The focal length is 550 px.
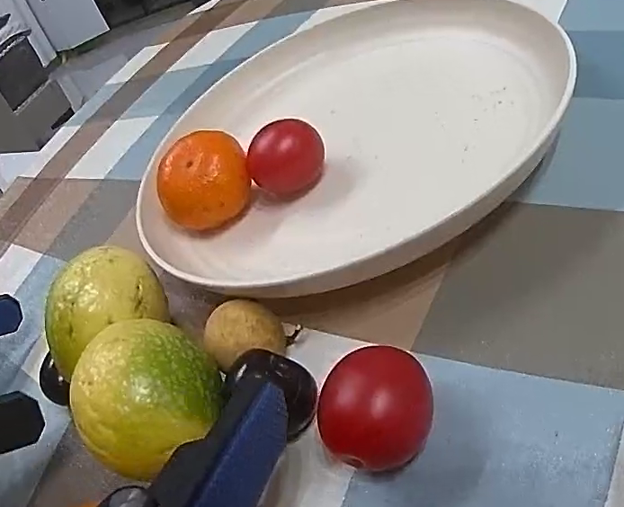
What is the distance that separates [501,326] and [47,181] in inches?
15.58

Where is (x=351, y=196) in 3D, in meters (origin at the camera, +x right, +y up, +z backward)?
(0.016, 0.023, -0.223)

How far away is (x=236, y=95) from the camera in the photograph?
0.998 feet

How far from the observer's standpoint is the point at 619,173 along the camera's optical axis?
0.568 ft

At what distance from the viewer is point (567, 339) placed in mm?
143

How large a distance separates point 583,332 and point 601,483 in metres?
0.046

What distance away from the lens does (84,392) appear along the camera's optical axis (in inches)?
5.82

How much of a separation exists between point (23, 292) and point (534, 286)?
297 mm

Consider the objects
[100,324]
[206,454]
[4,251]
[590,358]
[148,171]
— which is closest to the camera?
[206,454]

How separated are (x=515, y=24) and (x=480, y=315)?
153 mm

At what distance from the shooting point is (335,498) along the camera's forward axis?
0.472 feet

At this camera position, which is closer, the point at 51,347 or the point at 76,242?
the point at 51,347

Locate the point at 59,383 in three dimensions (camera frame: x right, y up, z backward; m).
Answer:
(-0.108, -0.051, -0.208)

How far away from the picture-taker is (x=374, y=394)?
13.0 centimetres

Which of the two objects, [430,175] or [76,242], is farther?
[76,242]

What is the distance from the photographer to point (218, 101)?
0.986 feet

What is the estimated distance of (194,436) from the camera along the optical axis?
14.5 centimetres
